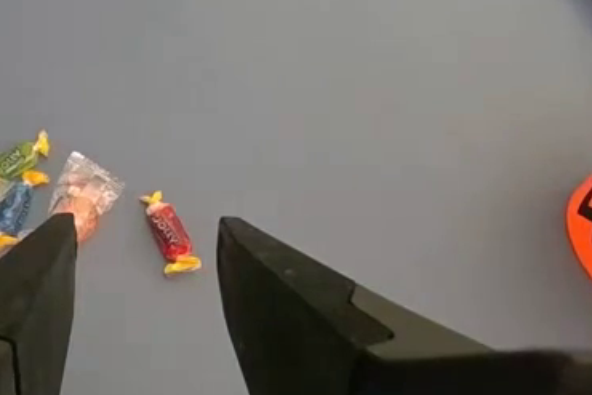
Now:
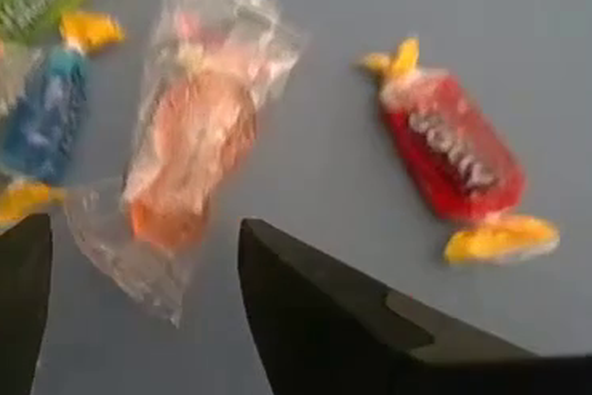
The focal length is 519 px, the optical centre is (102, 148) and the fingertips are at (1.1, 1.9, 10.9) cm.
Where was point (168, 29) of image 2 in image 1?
[65, 179]
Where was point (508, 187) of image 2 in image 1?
[184, 244]
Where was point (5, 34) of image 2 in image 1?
out of view
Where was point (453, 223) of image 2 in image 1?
[167, 258]
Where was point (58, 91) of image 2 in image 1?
[19, 199]
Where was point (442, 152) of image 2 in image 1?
[161, 230]
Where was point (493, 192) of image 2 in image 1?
[179, 246]
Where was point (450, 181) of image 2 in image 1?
[164, 241]
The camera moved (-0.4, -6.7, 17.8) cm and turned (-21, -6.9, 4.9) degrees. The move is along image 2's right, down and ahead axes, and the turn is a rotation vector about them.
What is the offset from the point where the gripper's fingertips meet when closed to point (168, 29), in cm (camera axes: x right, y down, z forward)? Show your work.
Match in image 1: (65, 179)
Lens distortion: small
Corrected for the turn = (65, 179) rotated by (21, 6.9, -4.9) degrees = (122, -16)
Parallax in x = 122 - 168 = -46 px
Pixels from centre = 122 - 102 = 20 px
Depth = (focal length * move right - pixels from centre * move ahead) / parallax = (519 * (-0.4) - 20 * 17.8) / (-46) = (-207.6 - 356) / (-46) = -563.6 / (-46) = 12.3 cm
Right of the camera = (x - centre x) * depth / focal length = (168 - 102) * 12.3 / 519 = 1.6 cm
Down from the camera = (y - centre y) * depth / focal length = (29 - 148) * 12.3 / 519 = -2.8 cm
Offset = (right, down, depth) - fingertips = (1.6, -2.8, 12.3) - (1.1, 1.9, 10.9) = (0.5, -4.7, 1.4) cm
Would the fingertips close on that exact spot? no
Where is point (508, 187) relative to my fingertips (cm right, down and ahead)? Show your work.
Match in image 1: (184, 244)
Lens distortion: small
Corrected for the turn = (184, 244) rotated by (21, 6.9, -4.9) degrees = (250, 41)
Parallax in x = 250 - 508 = -258 px
Pixels from centre = 250 - 102 = 148 px
Depth = (focal length * move right - pixels from centre * move ahead) / parallax = (519 * (-0.4) - 148 * 17.8) / (-258) = (-207.6 - 2634.4) / (-258) = -2842 / (-258) = 11.0 cm
Right of the camera = (x - centre x) * depth / focal length = (508 - 102) * 11.0 / 519 = 8.6 cm
Down from the camera = (y - centre y) * depth / focal length = (187 - 148) * 11.0 / 519 = 0.8 cm
Offset = (right, down, depth) - fingertips = (8.6, 0.8, 11.0) - (1.1, 1.9, 10.9) = (7.5, -1.1, 0.1) cm
Would the fingertips close on that exact spot? no
